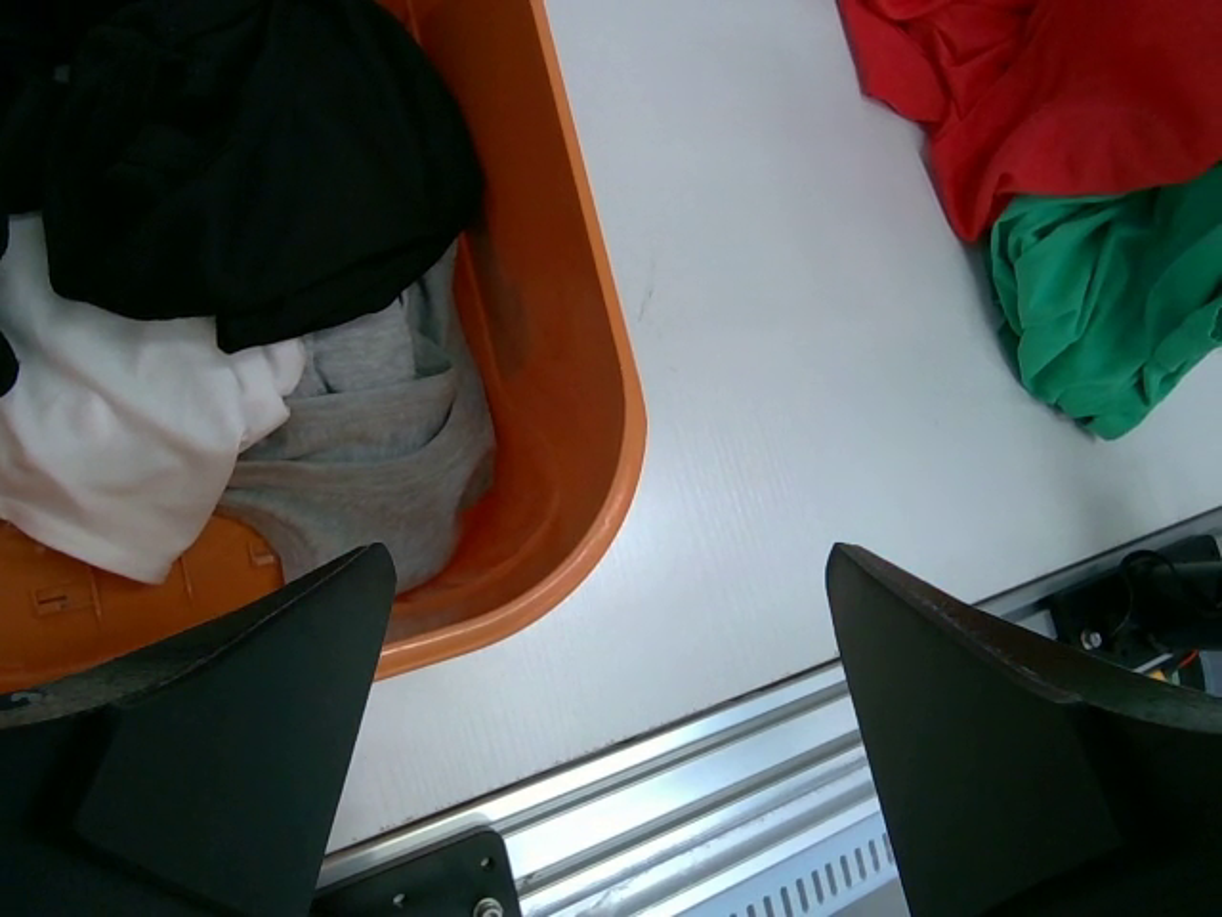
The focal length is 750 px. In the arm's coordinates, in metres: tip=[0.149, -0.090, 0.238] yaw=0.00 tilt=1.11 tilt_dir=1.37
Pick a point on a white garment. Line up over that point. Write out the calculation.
White garment: at (128, 419)
Going straight down, the gripper lands at: (496, 576)
Gap right in the image: about -0.116 m
Gap up in the image: about 0.053 m
Image right, in the arm's axes = (cos(yaw), sin(yaw)) = (cos(0.00), sin(0.00)) = (1.000, 0.000)
Image up, in the arm's axes = (-sin(yaw), cos(yaw)) = (0.000, 1.000)
Move = gap right * image right + gap up * image up = -0.116 * (1.000, 0.000) + 0.053 * (0.000, 1.000) = (-0.116, 0.053) m
Goal = tip + move = (0.149, -0.090) + (-0.116, 0.053) = (0.033, -0.037) m
Length of the move = sqrt((-0.116)^2 + 0.053^2) = 0.128 m
Lined up before moving (within 0.02 m)? 0.128 >= 0.02, so no
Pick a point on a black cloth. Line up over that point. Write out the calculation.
Black cloth: at (260, 161)
Going straight down, the gripper lands at: (496, 576)
Gap right in the image: about -0.079 m
Gap up in the image: about 0.131 m
Image right, in the arm's axes = (cos(yaw), sin(yaw)) = (cos(0.00), sin(0.00)) = (1.000, 0.000)
Image up, in the arm's axes = (-sin(yaw), cos(yaw)) = (0.000, 1.000)
Move = gap right * image right + gap up * image up = -0.079 * (1.000, 0.000) + 0.131 * (0.000, 1.000) = (-0.079, 0.131) m
Goal = tip + move = (0.149, -0.090) + (-0.079, 0.131) = (0.070, 0.041) m
Length of the move = sqrt((-0.079)^2 + 0.131^2) = 0.153 m
Lined up before moving (within 0.02 m)? 0.153 >= 0.02, so no
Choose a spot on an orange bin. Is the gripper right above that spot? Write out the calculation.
Orange bin: at (537, 300)
Going straight down, the gripper lands at: (496, 576)
Gap right in the image: about 0.018 m
Gap up in the image: about 0.103 m
Image right, in the arm's axes = (cos(yaw), sin(yaw)) = (cos(0.00), sin(0.00)) = (1.000, 0.000)
Image up, in the arm's axes = (-sin(yaw), cos(yaw)) = (0.000, 1.000)
Move = gap right * image right + gap up * image up = 0.018 * (1.000, 0.000) + 0.103 * (0.000, 1.000) = (0.018, 0.103) m
Goal = tip + move = (0.149, -0.090) + (0.018, 0.103) = (0.167, 0.013) m
Length of the move = sqrt(0.018^2 + 0.103^2) = 0.105 m
Lined up (within 0.02 m)? 0.105 >= 0.02, so no
